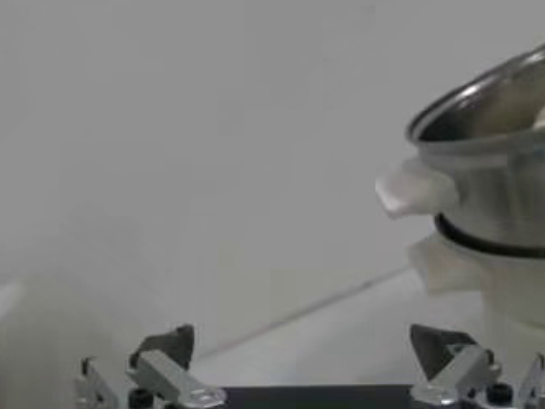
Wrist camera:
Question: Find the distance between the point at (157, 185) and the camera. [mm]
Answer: 687mm.

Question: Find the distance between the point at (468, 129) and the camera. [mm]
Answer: 446mm.

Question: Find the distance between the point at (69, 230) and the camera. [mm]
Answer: 699mm.

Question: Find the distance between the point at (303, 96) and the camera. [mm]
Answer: 662mm.

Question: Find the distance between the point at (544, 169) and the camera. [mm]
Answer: 270mm.

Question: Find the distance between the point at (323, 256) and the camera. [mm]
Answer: 707mm.

